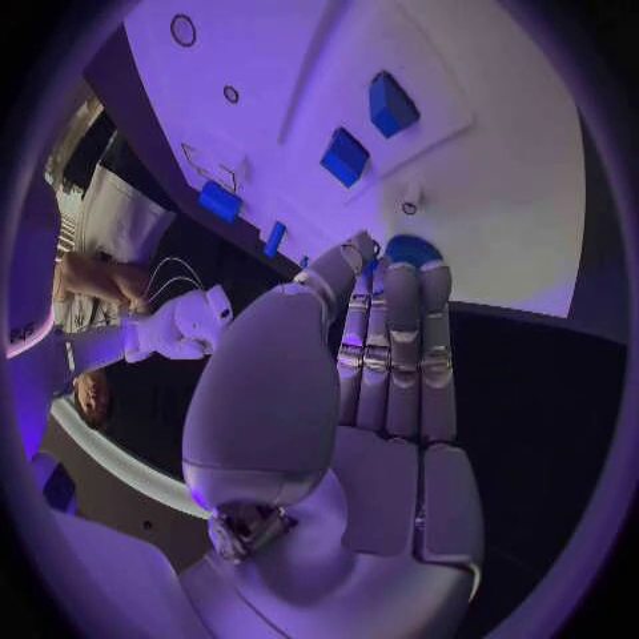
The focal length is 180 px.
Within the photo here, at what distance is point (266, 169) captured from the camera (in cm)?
14.2

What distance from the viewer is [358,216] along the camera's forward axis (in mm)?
151

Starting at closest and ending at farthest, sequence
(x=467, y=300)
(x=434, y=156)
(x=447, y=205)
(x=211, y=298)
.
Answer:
(x=434, y=156) → (x=447, y=205) → (x=467, y=300) → (x=211, y=298)

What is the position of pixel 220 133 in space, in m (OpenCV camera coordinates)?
(-0.088, -0.130, 0.110)

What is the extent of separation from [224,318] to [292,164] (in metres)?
0.24

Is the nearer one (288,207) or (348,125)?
(348,125)

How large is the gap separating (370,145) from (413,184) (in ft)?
0.12

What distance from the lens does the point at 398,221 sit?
13.1cm

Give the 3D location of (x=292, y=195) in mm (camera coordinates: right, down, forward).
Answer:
(-29, -99, 163)

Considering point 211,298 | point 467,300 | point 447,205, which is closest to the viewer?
point 447,205

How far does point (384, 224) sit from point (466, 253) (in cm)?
7.4

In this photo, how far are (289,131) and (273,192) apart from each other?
0.08m

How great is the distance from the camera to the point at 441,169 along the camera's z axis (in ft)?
0.24

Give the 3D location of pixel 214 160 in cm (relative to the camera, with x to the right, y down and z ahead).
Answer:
(-10.0, -12.0, 12.7)

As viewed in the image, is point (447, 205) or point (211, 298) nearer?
point (447, 205)

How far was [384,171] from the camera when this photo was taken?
0.09 m

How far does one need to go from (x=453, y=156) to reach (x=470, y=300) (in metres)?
0.15

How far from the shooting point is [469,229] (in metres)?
0.09

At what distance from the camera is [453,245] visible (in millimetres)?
117

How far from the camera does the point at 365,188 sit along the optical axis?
0.364 ft

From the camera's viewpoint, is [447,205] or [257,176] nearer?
[447,205]

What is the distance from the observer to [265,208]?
0.21 metres

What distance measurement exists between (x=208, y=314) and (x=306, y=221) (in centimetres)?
22.4
